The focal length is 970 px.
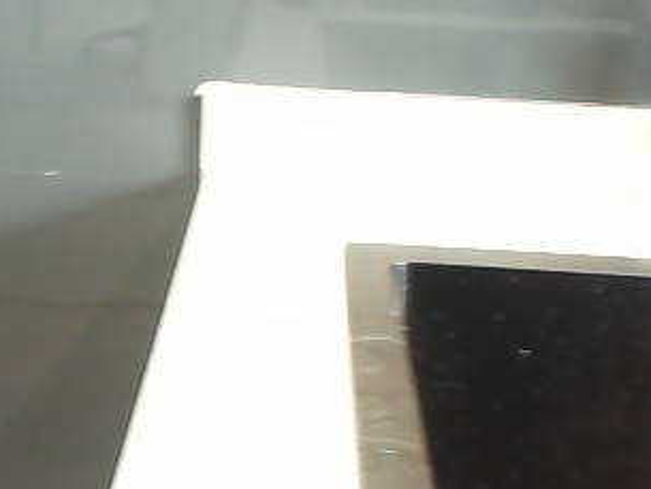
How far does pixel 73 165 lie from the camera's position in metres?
0.64

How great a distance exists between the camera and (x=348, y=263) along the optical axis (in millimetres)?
495

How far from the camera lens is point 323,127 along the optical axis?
613mm

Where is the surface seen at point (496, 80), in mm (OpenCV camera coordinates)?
(109, -105, 620)

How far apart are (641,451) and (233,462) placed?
0.29m

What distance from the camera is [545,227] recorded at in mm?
584

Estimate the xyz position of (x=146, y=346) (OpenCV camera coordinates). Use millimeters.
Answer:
(-128, 73, 691)

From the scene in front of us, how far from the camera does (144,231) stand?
65.6cm

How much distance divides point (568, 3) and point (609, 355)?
0.727 feet

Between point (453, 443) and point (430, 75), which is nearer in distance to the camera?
point (453, 443)

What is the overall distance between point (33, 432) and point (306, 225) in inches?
11.93

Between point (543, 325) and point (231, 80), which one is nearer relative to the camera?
point (543, 325)

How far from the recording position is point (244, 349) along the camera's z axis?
1.348ft

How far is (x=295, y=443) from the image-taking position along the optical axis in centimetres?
34.8

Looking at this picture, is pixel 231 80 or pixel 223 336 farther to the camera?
pixel 231 80

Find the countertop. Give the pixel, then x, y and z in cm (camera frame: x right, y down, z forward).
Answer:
(244,381), at (-3.2, 5.4, 38.6)

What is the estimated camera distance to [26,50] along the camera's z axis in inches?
23.82

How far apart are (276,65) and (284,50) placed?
0.01 meters
